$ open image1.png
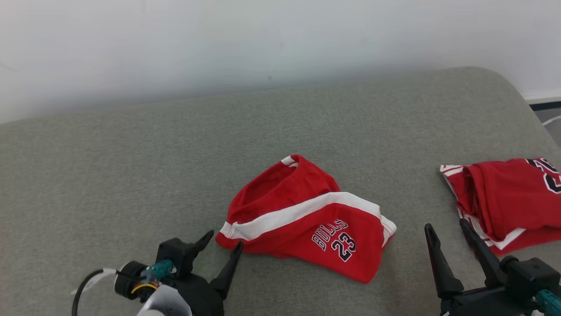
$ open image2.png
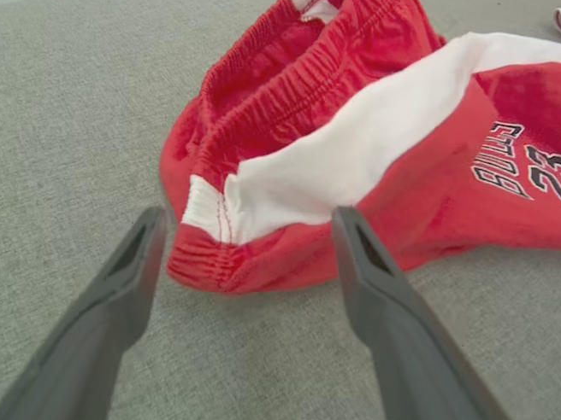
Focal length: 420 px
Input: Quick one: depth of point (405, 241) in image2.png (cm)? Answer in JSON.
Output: {"value_cm": 15.6}
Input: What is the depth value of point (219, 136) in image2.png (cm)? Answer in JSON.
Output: {"value_cm": 13.8}
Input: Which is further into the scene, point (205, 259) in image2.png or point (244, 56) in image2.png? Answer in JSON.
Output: {"value": "point (244, 56) in image2.png"}
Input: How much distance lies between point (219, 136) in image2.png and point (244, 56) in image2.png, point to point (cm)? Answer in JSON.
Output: {"value_cm": 8.6}
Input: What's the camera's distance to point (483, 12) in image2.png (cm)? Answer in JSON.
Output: {"value_cm": 36.1}
